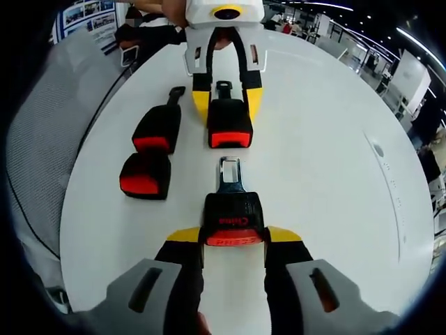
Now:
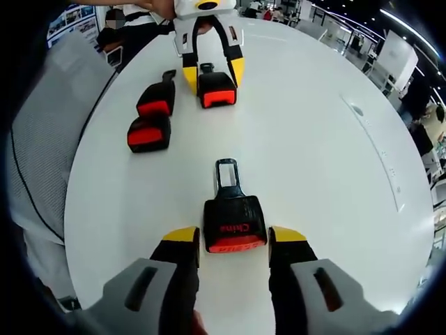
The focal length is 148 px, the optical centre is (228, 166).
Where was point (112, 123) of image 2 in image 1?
[109, 146]
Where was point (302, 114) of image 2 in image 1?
[324, 161]
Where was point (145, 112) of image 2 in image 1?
[141, 147]
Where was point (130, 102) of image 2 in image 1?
[130, 122]
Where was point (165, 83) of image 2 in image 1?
[170, 106]
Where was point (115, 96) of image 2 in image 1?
[116, 110]
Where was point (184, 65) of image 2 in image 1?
[194, 88]
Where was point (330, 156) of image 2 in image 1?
[345, 214]
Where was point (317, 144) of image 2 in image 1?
[334, 200]
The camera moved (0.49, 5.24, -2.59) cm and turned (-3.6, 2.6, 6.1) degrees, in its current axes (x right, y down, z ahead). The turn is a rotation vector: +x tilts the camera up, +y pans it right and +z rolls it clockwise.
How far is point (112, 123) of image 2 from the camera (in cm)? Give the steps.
Same point in image 1: (109, 146)
Lens distortion: too large to triangulate
Depth by eye ≈ 18.7 cm
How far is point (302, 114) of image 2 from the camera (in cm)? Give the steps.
Same point in image 1: (324, 161)
Lens distortion: too large to triangulate
Depth by eye ≈ 21.0 cm
